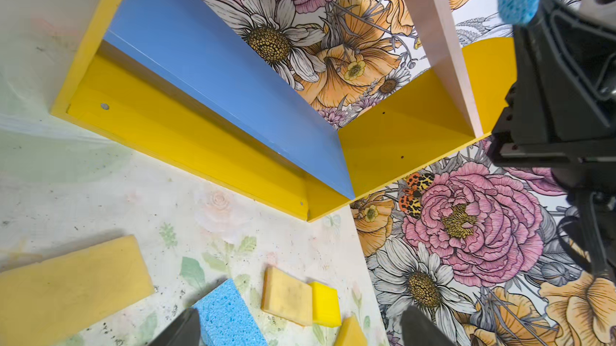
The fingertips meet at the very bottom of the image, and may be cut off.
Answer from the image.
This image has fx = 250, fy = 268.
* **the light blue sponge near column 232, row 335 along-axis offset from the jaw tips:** 14.8 centimeters
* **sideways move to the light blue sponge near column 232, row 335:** Left 9.1 centimeters
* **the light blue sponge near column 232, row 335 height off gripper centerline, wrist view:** Down 23.0 centimeters
